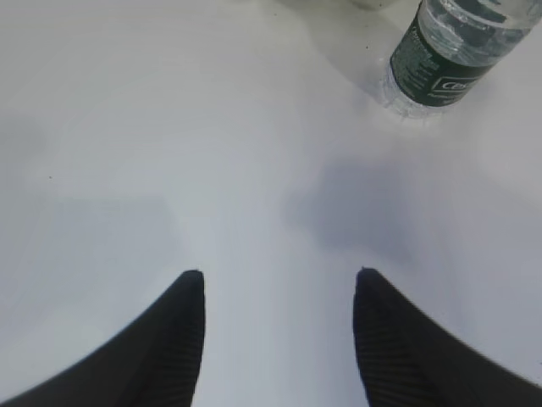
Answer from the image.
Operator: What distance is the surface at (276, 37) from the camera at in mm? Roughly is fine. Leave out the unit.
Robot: 342
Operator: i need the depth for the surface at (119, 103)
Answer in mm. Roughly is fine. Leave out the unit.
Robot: 320
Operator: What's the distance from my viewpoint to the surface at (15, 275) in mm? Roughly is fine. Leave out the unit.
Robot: 285
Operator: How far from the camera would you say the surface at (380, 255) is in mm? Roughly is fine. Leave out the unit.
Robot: 297
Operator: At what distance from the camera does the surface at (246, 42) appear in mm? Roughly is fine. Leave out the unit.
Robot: 339
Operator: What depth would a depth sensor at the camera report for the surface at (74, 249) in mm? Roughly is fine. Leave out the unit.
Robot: 290
